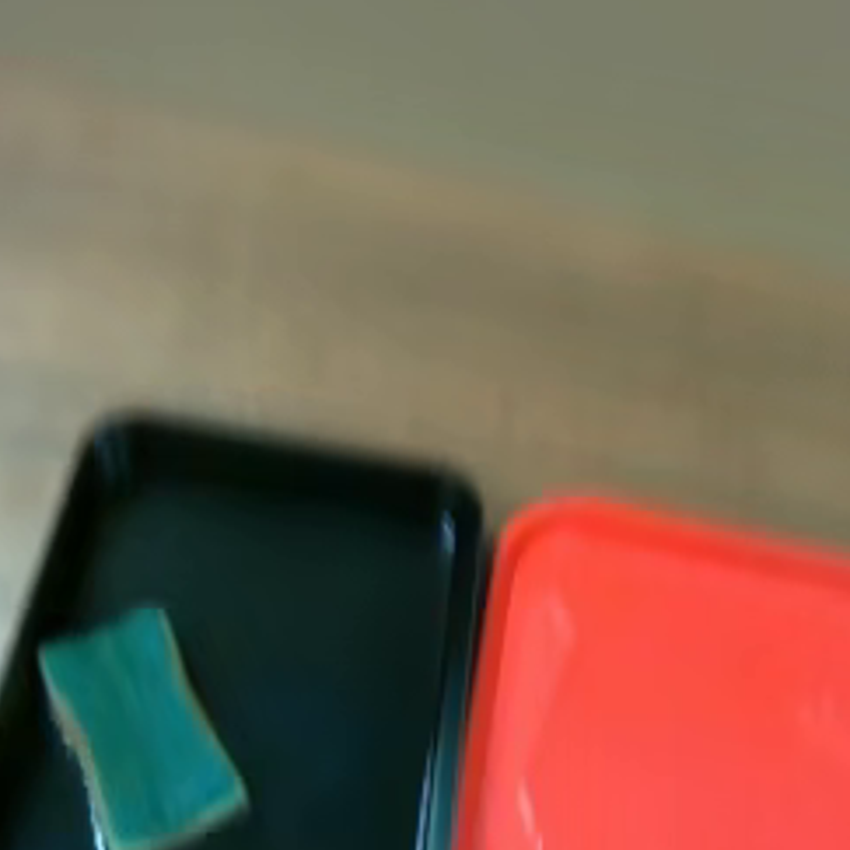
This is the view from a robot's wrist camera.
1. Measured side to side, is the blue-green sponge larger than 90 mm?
nope
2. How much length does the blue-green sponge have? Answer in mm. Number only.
97
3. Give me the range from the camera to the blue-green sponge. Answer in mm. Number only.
450
